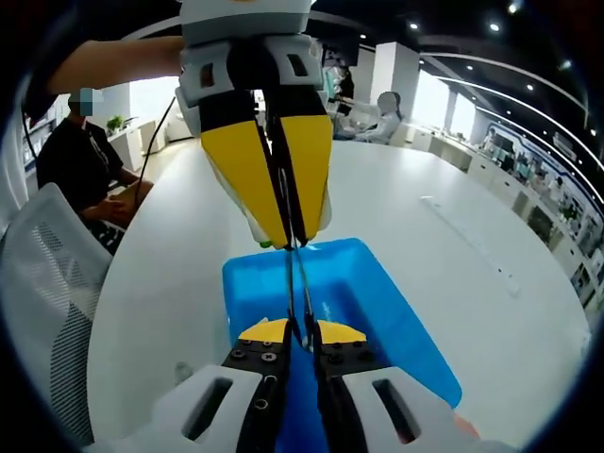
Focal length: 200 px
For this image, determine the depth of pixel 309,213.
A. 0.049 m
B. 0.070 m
B

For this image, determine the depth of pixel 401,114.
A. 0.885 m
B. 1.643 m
B

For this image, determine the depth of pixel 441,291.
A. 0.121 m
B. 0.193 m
B

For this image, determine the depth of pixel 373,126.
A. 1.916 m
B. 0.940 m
A

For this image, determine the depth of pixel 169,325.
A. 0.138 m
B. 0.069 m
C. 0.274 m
A

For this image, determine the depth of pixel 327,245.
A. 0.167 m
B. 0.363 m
A

